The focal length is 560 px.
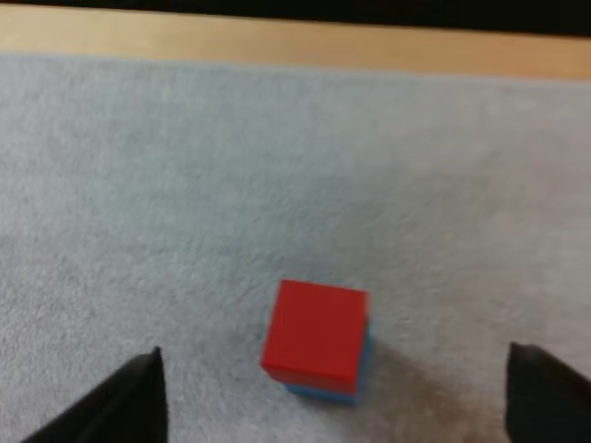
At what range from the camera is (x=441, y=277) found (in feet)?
1.047

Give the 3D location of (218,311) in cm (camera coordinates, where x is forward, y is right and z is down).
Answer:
(32.9, -4.9, 4.8)

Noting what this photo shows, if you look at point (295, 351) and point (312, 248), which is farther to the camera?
point (312, 248)

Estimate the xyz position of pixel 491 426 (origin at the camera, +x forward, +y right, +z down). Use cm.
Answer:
(28.6, 9.6, 9.9)

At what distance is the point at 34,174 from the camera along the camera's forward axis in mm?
387

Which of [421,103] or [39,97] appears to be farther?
[39,97]

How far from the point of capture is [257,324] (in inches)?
12.69

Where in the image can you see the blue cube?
(320,394)

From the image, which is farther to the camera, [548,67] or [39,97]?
[39,97]

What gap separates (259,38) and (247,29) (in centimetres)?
1.3

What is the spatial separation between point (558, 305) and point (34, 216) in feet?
1.065

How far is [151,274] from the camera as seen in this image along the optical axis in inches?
13.55

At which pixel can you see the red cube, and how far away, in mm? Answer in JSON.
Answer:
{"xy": [316, 333], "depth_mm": 236}

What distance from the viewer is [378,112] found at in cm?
37.0

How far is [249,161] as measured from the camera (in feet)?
1.207

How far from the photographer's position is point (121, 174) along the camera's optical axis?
14.86 inches

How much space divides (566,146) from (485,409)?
0.541 feet

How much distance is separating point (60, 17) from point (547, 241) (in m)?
0.399

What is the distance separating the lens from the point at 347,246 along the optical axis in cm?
33.4
